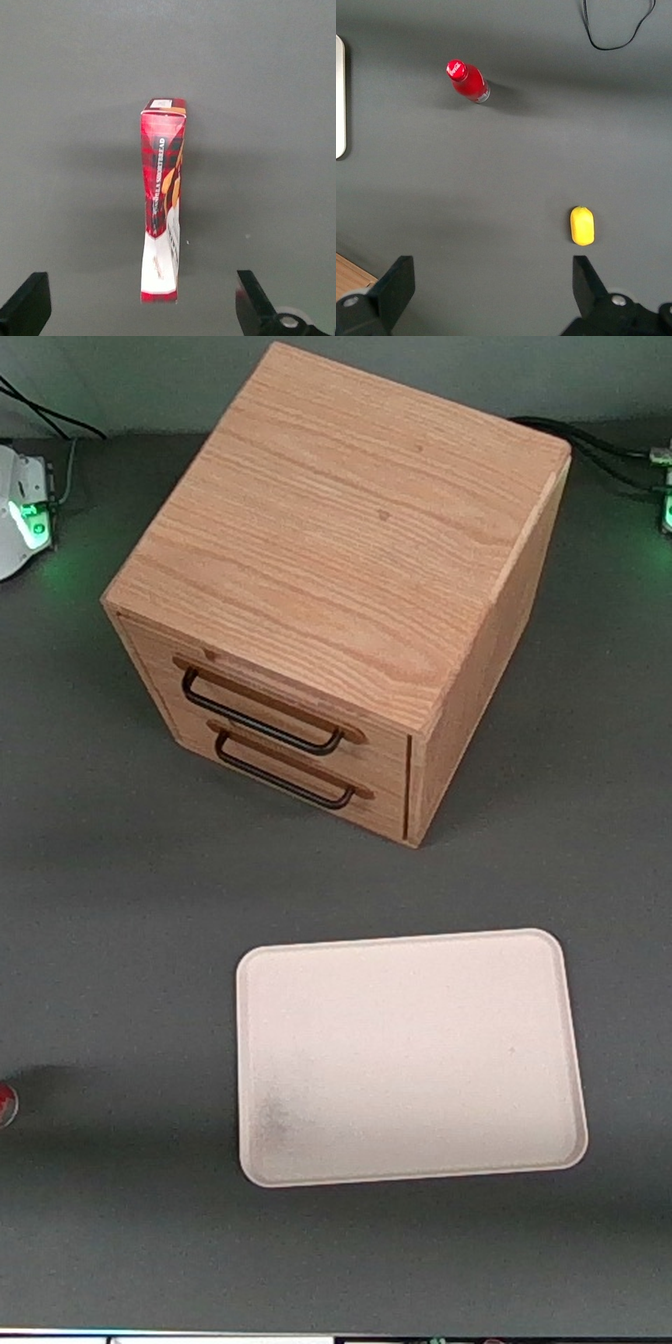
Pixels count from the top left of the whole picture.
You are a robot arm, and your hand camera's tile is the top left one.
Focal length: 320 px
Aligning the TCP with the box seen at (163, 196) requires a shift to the right.
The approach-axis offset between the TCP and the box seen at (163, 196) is 14.8 centimetres.
